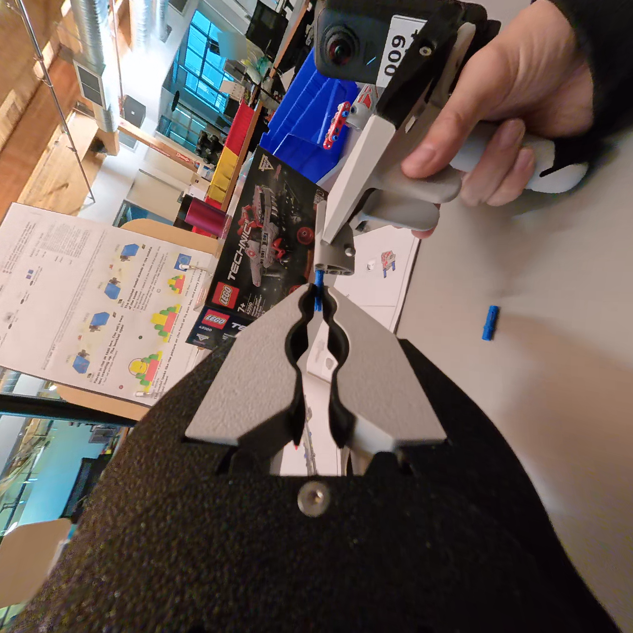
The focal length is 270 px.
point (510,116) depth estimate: 15.6cm
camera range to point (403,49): 18.3cm
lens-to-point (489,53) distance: 13.0cm
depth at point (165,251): 49.0cm
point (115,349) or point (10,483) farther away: Point (10,483)
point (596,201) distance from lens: 15.4cm
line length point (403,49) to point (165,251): 46.0cm
